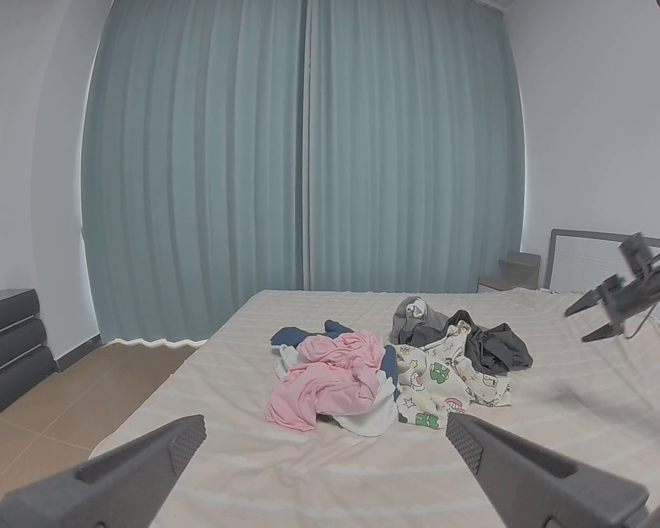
Question: I'd like the distance from the camera to the spot at (150, 263). I need it in metres. Round it. Answer in JSON.
Answer: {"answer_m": 1.5}

Question: Work out how far the spot at (163, 326) is from the spot at (523, 300). I need it in metres. Round it. Answer in JSON.
Answer: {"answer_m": 2.3}

Question: Depth-wise, which is further back, the spot at (281, 454) or the spot at (529, 249)? Answer in JSON.
Answer: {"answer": "spot at (529, 249)"}

Question: Measure how far the spot at (150, 263) and the spot at (335, 178) are from each other. I need it in metres. Round it. Answer in JSON.
Answer: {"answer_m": 1.3}

Question: Judging by depth only, is the spot at (523, 300) nearer to the viewer than the spot at (163, 326)? Answer in JSON.
Answer: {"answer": true}

Question: Where along the depth axis is the spot at (450, 87), counting from the camera in metres? Round it. Answer in JSON.
Answer: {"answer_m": 1.6}

